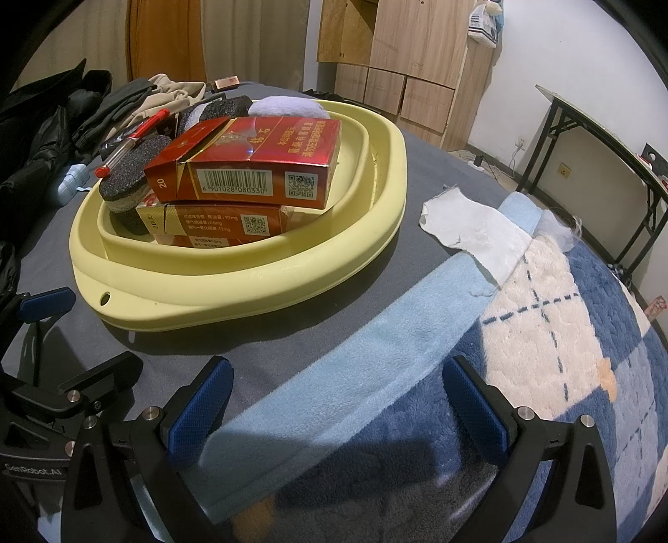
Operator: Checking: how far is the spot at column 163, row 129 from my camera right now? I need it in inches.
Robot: 6.3 inches.
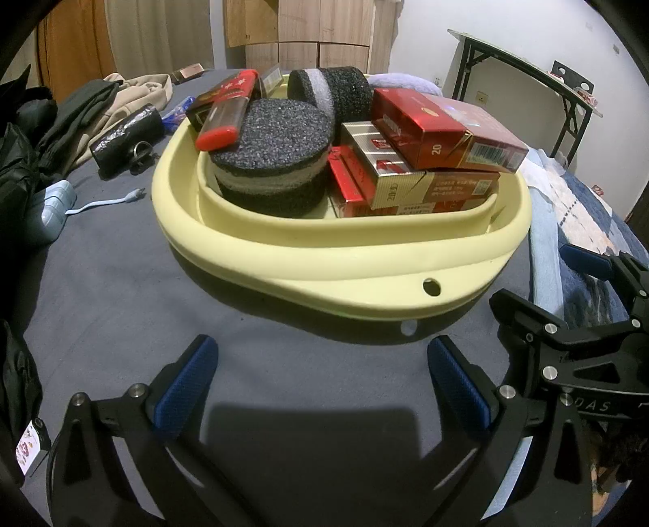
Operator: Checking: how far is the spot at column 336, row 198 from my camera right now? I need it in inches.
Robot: 4.9 inches.
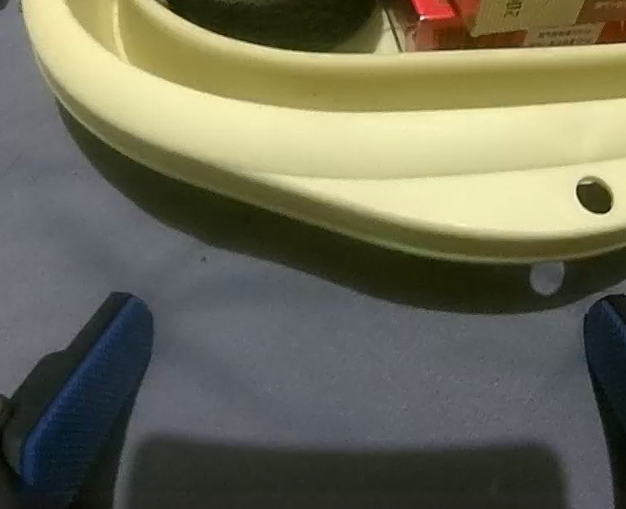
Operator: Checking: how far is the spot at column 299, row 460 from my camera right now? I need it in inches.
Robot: 3.9 inches.
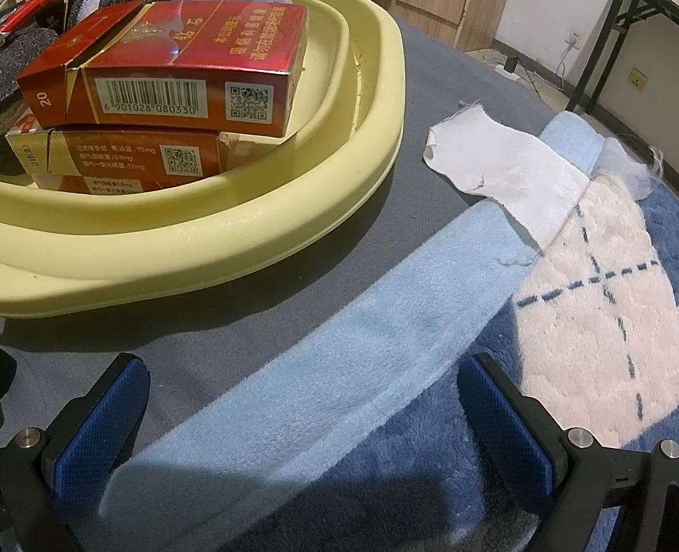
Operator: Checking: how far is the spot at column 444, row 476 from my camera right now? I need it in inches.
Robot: 4.4 inches.
